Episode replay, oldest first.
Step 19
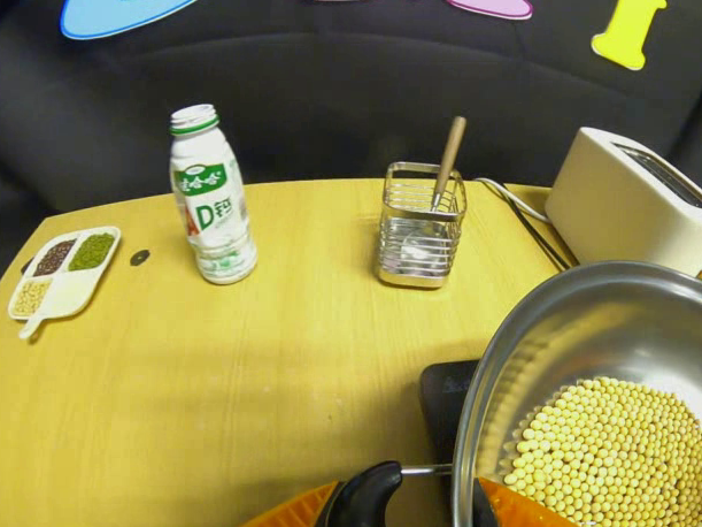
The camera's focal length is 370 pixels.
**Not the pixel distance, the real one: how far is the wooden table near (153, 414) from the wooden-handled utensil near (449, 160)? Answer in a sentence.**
A string stretched from the wooden table near (153, 414) to the wooden-handled utensil near (449, 160) would measure 396 mm.

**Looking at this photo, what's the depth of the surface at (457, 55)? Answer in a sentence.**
Relative to the camera, the surface at (457, 55) sits at a depth of 486 mm.

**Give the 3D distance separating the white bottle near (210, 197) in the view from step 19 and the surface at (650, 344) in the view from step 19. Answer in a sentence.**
The surface at (650, 344) in the view from step 19 lies at a distance from the white bottle near (210, 197) in the view from step 19 of about 372 mm.

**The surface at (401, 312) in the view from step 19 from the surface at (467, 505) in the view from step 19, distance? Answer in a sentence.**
Measured in 3D, the distance from the surface at (401, 312) in the view from step 19 to the surface at (467, 505) in the view from step 19 is 262 mm.

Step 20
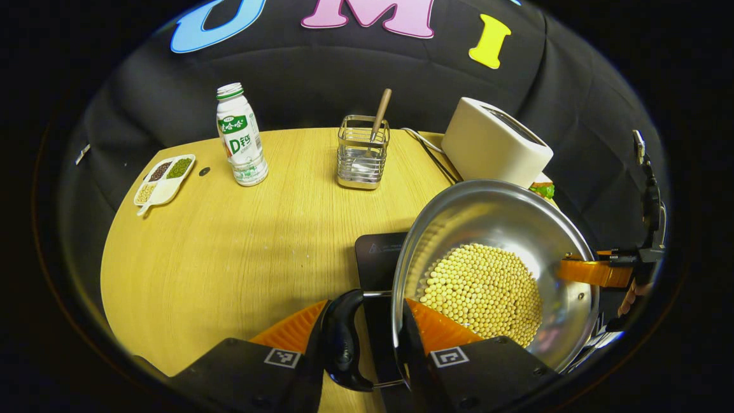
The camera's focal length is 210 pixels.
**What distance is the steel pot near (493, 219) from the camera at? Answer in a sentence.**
From the lens, the steel pot near (493, 219) is about 219 mm away.

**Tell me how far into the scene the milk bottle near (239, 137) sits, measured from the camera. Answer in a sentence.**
The camera sees the milk bottle near (239, 137) at a depth of 243 mm.

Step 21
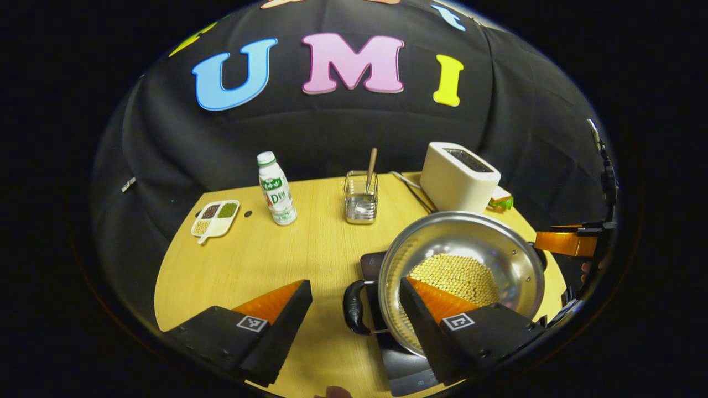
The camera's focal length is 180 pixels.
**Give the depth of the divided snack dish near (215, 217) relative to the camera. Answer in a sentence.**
From the lens, the divided snack dish near (215, 217) is about 426 mm away.

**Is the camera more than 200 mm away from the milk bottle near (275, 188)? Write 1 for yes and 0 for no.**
1

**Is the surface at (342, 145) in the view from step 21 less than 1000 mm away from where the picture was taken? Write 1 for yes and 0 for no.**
1

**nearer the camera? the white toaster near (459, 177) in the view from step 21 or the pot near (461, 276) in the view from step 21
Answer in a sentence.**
Between the white toaster near (459, 177) in the view from step 21 and the pot near (461, 276) in the view from step 21, the one more in the foreground is the pot.

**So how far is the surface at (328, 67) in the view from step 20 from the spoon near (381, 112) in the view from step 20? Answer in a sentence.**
The Euclidean distance from the surface at (328, 67) in the view from step 20 to the spoon near (381, 112) in the view from step 20 measures 286 mm.

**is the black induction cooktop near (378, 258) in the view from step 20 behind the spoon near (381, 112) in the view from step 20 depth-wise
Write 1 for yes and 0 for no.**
0

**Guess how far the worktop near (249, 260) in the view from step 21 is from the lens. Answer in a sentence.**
Looking through the camera, the worktop near (249, 260) in the view from step 21 is about 339 mm away.

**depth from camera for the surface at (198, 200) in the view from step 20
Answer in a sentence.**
The depth of the surface at (198, 200) in the view from step 20 is 285 mm.

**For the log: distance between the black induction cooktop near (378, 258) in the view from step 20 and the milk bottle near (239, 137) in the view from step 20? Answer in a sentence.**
The straight-line distance between the black induction cooktop near (378, 258) in the view from step 20 and the milk bottle near (239, 137) in the view from step 20 is 271 mm.

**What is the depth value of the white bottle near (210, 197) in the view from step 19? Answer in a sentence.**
The distance from the camera to the white bottle near (210, 197) in the view from step 19 is 307 mm.

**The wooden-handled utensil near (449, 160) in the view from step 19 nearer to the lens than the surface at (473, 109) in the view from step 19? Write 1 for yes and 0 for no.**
1

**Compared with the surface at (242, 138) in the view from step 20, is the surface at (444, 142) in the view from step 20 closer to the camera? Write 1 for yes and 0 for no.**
0

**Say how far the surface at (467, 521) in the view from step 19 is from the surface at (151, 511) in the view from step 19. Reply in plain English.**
Straight-line distance, the surface at (467, 521) in the view from step 19 to the surface at (151, 511) in the view from step 19: 253 mm.

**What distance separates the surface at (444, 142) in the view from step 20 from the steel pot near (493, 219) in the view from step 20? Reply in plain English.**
Straight-line distance, the surface at (444, 142) in the view from step 20 to the steel pot near (493, 219) in the view from step 20: 296 mm.

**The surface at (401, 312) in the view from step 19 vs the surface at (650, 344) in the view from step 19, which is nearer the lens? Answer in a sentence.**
Of the surface at (401, 312) in the view from step 19 and the surface at (650, 344) in the view from step 19, nearest the camera position is the surface at (650, 344) in the view from step 19.

